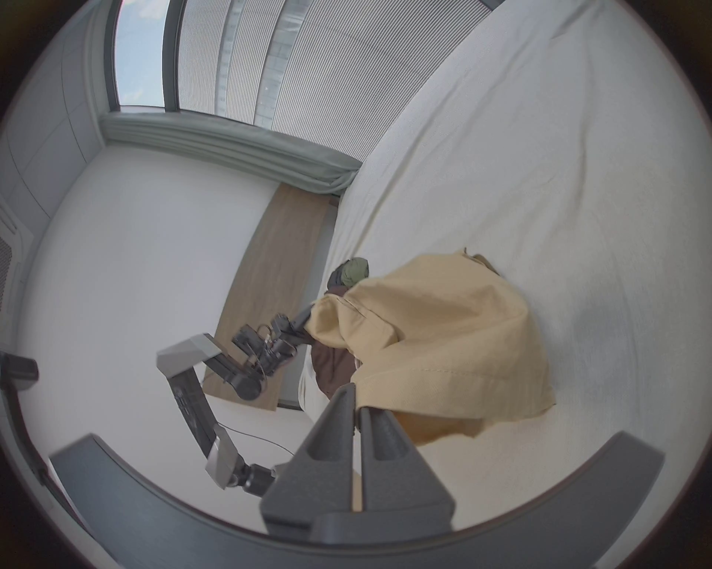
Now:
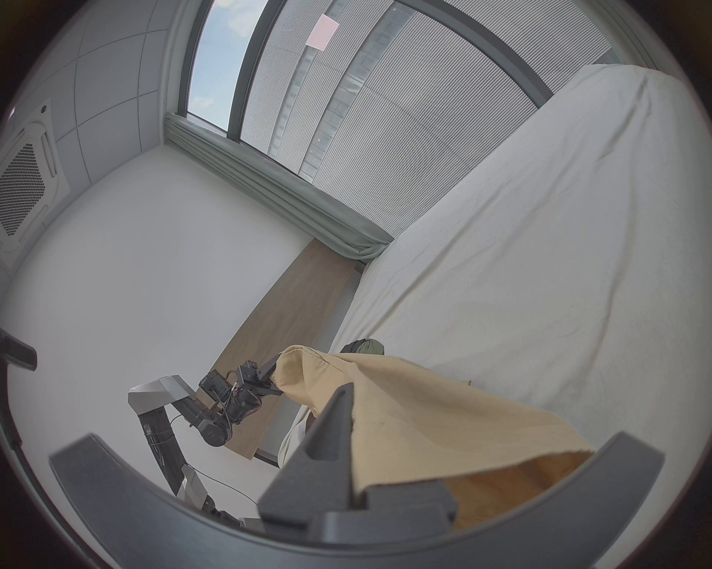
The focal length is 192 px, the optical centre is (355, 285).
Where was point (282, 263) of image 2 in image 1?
[254, 215]
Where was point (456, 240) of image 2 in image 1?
[421, 140]
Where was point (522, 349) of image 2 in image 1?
[500, 210]
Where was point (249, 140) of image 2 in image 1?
[190, 108]
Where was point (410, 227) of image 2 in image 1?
[377, 147]
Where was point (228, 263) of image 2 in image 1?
[201, 231]
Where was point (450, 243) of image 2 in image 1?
[416, 145]
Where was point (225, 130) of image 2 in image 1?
[162, 106]
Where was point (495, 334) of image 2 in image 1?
[469, 206]
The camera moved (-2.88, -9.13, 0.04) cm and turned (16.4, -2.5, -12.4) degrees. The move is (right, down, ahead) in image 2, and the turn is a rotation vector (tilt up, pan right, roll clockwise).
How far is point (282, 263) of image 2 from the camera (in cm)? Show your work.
Same point in image 1: (254, 215)
Lens distortion: too large to triangulate
Depth by eye ≈ 127.6 cm
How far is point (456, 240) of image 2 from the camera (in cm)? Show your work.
Same point in image 1: (421, 140)
Lens distortion: too large to triangulate
Depth by eye ≈ 58.4 cm
